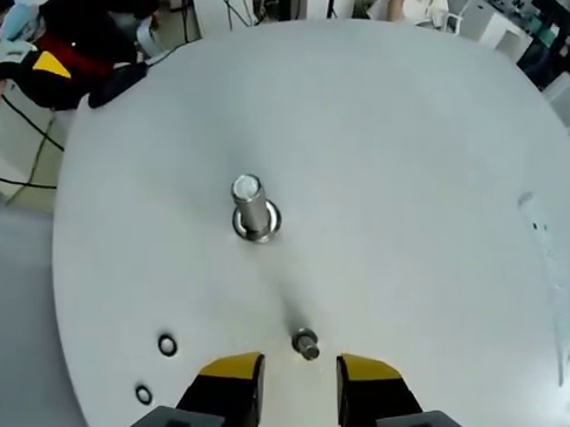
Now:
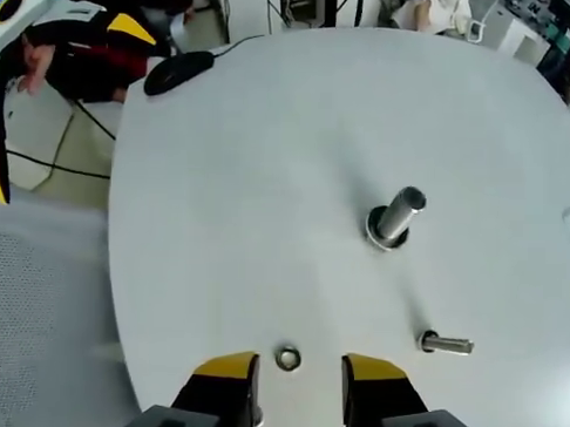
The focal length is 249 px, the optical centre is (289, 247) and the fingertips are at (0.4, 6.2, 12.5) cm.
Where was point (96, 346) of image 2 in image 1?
[44, 344]
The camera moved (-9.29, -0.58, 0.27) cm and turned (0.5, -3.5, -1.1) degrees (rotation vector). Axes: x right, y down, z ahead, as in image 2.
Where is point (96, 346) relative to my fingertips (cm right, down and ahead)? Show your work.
Same point in image 1: (44, 344)
Lens distortion: too large to triangulate
Estimated depth ≈ 17.9 cm
Right of the camera ≈ -19.2 cm
Down from the camera ≈ 9.9 cm
From the fingertips = (right, down, depth) - fingertips = (-19.2, 9.9, 17.9) - (0.4, 6.2, 12.5) = (-19.6, 3.7, 5.4) cm
Between the fingers? no
